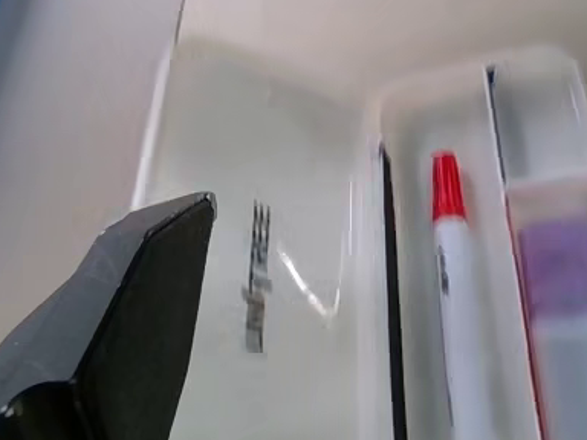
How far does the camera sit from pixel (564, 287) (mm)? 199 mm.
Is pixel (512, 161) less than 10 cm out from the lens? No.
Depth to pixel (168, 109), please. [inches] 8.6 in.
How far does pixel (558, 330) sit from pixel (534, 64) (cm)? 11.4 cm.
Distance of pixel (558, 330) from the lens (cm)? 19.5 cm.
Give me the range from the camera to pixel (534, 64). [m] 0.243 m.
